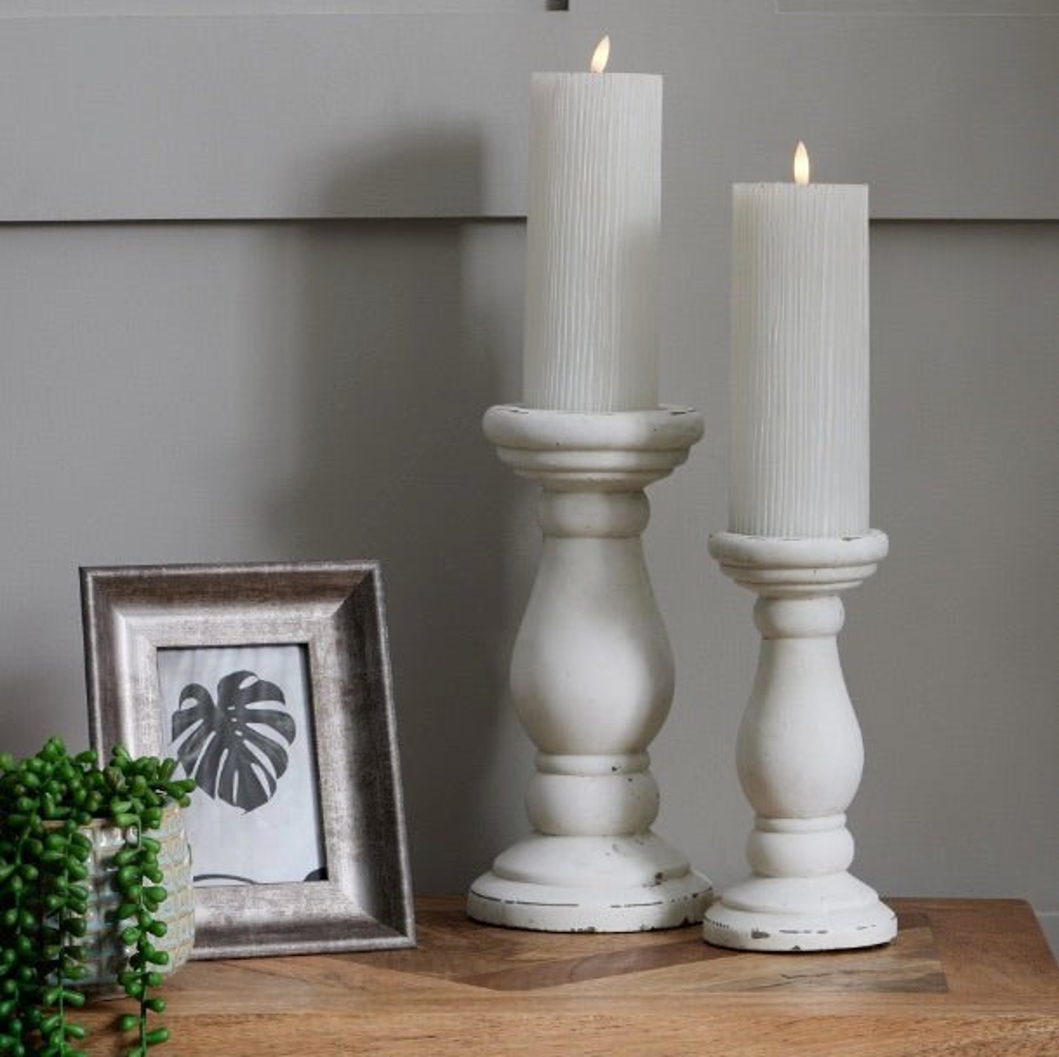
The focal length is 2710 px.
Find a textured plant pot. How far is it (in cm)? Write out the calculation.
Position in the image: (110, 899)
Edges: (105, 997), (169, 805)
Apparent size = sqrt((169 - 105)^2 + (997 - 805)^2) = 202 px
Actual size: about 11.8 cm
Depth = focal length * actual size / apparent size = 2710 * 11.8 / 202 = 158.3 cm
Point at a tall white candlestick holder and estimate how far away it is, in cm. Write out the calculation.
Position in the image: (593, 682)
Edges: (588, 927), (593, 416)
Apparent size = sqrt((593 - 588)^2 + (927 - 416)^2) = 511 px
Actual size: about 32.7 cm
Depth = focal length * actual size / apparent size = 2710 * 32.7 / 511 = 173.4 cm
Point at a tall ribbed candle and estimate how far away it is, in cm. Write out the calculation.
Position in the image: (799, 358)
Edges: (795, 185), (799, 536)
Apparent size = sqrt((799 - 795)^2 + (536 - 185)^2) = 351 px
Actual size: about 21.5 cm
Depth = focal length * actual size / apparent size = 2710 * 21.5 / 351 = 166.0 cm
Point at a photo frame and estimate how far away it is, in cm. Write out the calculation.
Position in the image: (263, 743)
Edges: (186, 565), (357, 948)
Apparent size = sqrt((357 - 186)^2 + (948 - 565)^2) = 419 px
Actual size: about 26.7 cm
Depth = focal length * actual size / apparent size = 2710 * 26.7 / 419 = 172.7 cm
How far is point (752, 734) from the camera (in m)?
1.69
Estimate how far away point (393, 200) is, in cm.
185.8
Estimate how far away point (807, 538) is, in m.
1.65
